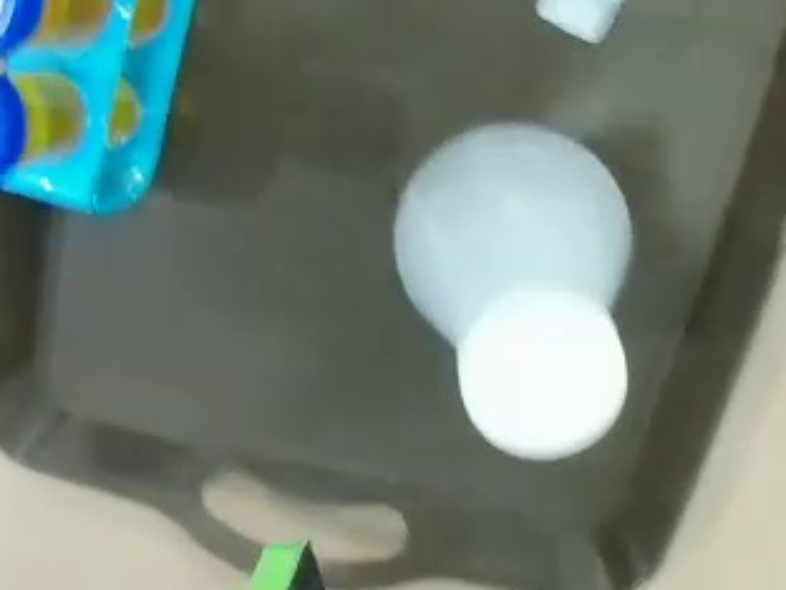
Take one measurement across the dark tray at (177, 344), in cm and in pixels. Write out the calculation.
Actual size ≈ 22.7 cm
Edge pixels: (187, 46), (775, 265)
Size in pixels = √((775 − 187)² + (265 − 46)²) = 627 px
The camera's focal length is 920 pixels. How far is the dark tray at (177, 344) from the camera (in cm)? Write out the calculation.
Distance = focal length × actual size / size in pixels = 920 × 22.7 / 627 = 33.3 cm
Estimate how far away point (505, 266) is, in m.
0.226
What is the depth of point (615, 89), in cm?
32.2
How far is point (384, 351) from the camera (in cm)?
34.9
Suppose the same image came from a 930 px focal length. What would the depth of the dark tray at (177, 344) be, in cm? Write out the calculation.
Distance = focal length × actual size / size in pixels = 930 × 22.7 / 627 = 33.7 cm
